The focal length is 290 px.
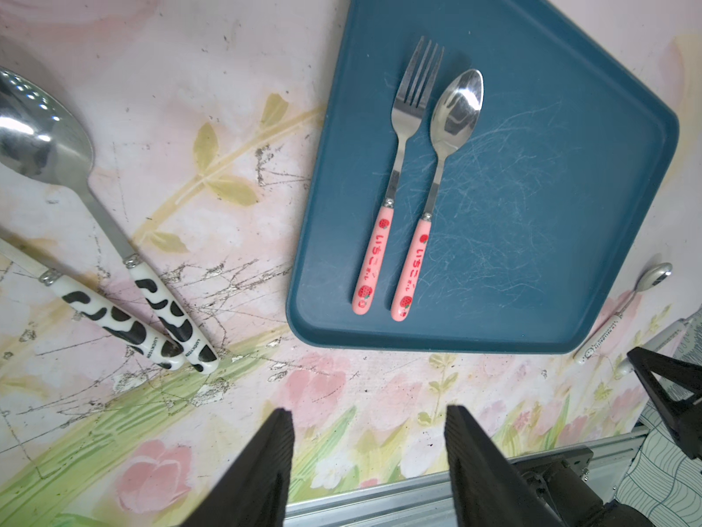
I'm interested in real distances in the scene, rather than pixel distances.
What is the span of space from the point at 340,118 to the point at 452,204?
110mm

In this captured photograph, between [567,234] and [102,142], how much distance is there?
38.1 cm

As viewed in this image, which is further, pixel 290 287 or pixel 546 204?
pixel 546 204

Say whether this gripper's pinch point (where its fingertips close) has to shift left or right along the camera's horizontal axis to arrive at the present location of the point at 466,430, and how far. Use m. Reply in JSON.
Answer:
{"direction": "right", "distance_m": 0.026}

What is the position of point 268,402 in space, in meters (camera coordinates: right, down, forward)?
(-0.067, 0.107, 0.250)

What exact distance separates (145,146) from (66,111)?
3.1cm

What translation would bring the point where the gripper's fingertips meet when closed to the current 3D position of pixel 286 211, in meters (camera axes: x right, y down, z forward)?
(-0.050, -0.082, 0.108)

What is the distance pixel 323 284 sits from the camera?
22.7 cm

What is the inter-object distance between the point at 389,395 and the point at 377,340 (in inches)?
2.85

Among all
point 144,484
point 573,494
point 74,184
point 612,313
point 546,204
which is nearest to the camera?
point 74,184

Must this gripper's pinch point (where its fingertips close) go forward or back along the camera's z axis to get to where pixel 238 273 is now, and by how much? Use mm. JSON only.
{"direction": "forward", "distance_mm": 112}

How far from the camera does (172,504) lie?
25.3 centimetres

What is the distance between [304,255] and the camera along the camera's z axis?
215 mm

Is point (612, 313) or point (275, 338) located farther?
point (612, 313)

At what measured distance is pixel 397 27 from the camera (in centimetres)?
18.4

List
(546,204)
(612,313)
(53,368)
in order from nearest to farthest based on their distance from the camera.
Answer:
(53,368), (546,204), (612,313)

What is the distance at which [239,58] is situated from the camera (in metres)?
0.17

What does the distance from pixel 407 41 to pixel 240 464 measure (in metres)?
0.22

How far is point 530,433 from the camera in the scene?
411 millimetres

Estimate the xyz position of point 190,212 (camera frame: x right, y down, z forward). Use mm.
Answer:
(-97, -29, 187)

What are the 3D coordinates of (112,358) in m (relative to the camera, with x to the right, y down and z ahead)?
(-0.152, 0.057, 0.201)

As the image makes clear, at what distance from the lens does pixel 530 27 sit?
0.686 feet

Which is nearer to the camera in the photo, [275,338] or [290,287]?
[290,287]

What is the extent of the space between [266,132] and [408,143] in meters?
0.10

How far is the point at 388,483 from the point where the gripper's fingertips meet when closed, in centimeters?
30.9

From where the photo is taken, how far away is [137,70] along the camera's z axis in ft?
0.52

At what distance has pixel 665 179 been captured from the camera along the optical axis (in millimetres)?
321
